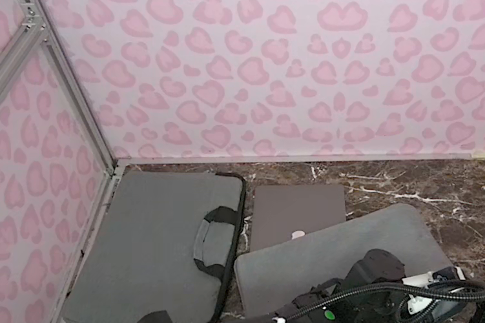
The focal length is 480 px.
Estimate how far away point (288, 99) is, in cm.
114.1
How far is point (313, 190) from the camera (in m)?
1.174
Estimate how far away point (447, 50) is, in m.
1.043
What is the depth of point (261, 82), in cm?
110.6
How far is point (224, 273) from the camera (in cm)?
99.7
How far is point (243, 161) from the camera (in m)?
1.248
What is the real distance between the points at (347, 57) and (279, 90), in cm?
17.6
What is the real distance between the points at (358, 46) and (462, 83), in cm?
26.4
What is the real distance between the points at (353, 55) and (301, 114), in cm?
19.7
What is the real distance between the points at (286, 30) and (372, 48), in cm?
19.0
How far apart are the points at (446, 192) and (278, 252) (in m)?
0.448
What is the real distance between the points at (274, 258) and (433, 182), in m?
0.452
